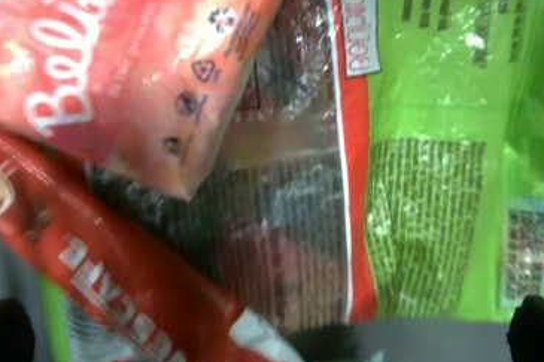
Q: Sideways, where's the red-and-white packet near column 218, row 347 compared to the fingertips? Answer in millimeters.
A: 13 to the left
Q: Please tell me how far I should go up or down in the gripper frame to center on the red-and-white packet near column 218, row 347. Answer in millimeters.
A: 23 down
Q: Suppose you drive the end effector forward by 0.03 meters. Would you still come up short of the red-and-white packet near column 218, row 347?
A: No.
